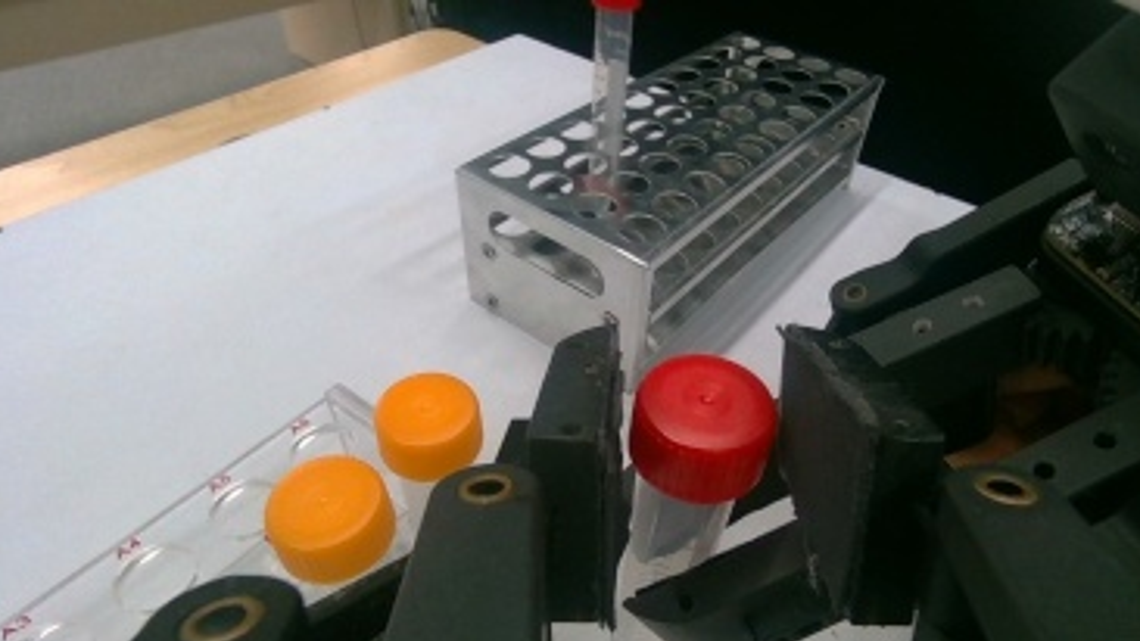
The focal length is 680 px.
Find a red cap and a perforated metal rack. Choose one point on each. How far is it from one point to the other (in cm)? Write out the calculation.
Red cap: pixel (702, 427), depth ≈ 9.5 cm
Perforated metal rack: pixel (596, 250), depth ≈ 26.6 cm
Gap across the image ≈ 6.1 cm
Depth gap = 26.6 − 9.5 = 17.1 cm
Total distance = √(gap across the image² + depth gap²) = √(6.1² + 17.1²) = 18.2 cm
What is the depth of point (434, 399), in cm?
13.7
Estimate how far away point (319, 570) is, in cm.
11.7
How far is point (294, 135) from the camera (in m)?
0.439
